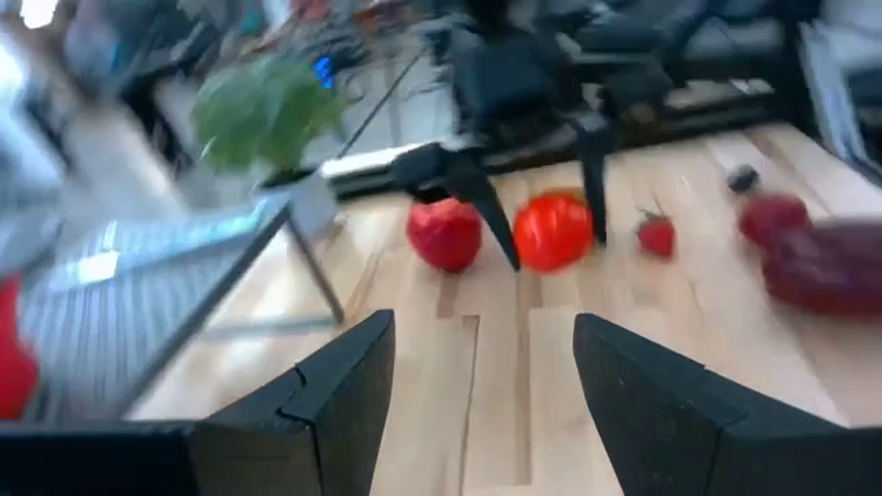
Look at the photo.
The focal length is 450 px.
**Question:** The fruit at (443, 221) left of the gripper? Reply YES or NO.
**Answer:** YES.

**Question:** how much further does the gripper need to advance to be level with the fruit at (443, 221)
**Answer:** 12.6 inches more.

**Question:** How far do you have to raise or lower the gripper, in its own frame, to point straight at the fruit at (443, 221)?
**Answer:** You'd move 2.5 inches down.

